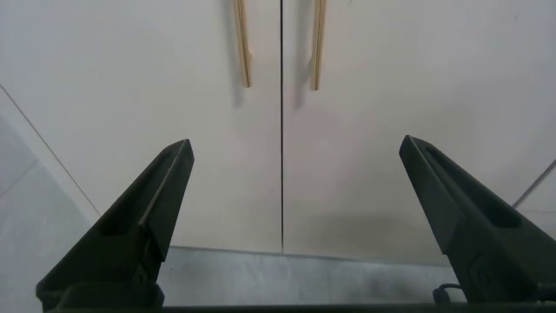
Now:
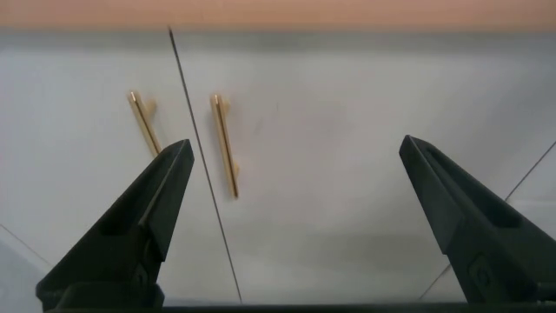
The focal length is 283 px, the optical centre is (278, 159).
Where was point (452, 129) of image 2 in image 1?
out of view
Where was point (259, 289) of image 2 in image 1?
[303, 239]
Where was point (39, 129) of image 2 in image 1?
out of view
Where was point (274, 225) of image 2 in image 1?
[346, 139]
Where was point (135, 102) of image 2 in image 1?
out of view
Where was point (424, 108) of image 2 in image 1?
out of view
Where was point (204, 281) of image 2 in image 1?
[247, 227]
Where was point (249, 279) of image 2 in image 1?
[296, 225]
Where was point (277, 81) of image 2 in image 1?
out of view
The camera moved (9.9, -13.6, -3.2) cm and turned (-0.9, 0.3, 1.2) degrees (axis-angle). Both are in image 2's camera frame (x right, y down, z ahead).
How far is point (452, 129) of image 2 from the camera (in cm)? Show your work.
Match in image 1: out of view, so can't triangulate
Depth: about 27.9 cm
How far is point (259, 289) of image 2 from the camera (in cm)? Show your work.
Match in image 1: (303, 239)
Lens distortion: small
With the camera's turn undone = (303, 239) rotated by (0.9, -0.3, -1.2) degrees = (303, 234)
Shift in y = 234 - 289 = -55 px
Pixels from centre = 234 - 159 = 75 px
Depth = (focal length * move down - pixels from centre * move ahead) / shift = (283 * (-13.6) - 75 * (-3.2)) / (-55) = (-3848.8 - (-240)) / (-55) = -3608.8 / (-55) = 65.6 cm
